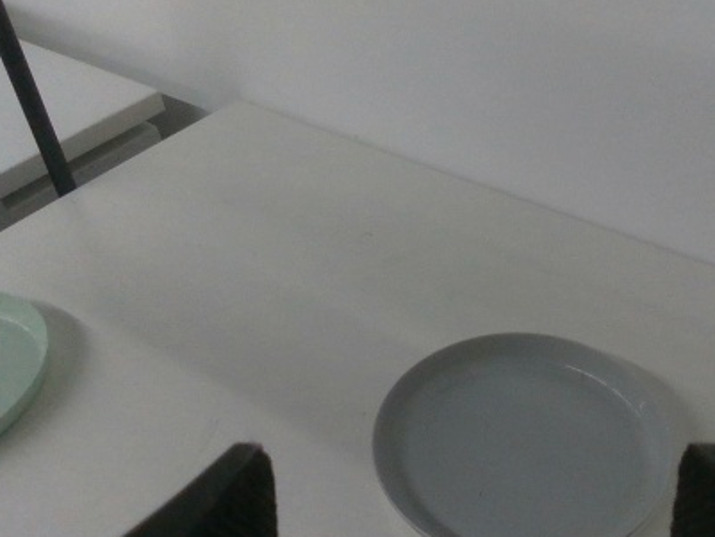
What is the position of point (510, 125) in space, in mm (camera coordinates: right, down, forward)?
(134, -125, 698)

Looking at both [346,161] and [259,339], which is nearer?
[259,339]

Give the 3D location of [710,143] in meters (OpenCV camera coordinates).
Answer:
(0.263, -0.093, 0.584)

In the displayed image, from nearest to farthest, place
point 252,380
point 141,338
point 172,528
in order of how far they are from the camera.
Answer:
point 172,528 → point 252,380 → point 141,338

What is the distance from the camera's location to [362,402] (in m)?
0.553

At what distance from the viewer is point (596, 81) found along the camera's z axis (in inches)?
24.42

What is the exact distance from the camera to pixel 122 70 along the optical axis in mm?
1076

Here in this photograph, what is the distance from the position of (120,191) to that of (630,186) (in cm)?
46.7

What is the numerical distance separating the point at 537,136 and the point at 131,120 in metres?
0.501

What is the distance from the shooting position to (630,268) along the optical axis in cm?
62.4

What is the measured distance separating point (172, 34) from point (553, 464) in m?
0.699

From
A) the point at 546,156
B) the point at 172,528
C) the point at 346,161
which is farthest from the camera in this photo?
the point at 346,161

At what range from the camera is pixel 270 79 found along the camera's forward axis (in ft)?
2.917

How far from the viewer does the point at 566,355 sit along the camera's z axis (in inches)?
21.48

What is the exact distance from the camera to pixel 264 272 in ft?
2.196

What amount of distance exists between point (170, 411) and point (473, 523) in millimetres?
229

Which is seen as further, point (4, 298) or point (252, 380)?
point (4, 298)

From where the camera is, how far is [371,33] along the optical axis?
2.461ft

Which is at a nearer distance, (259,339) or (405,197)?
(259,339)

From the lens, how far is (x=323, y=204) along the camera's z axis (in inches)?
28.77

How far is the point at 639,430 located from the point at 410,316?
18.8cm

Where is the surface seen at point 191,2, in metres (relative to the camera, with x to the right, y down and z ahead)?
(-0.178, -0.288, 0.904)

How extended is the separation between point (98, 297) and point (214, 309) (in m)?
0.103
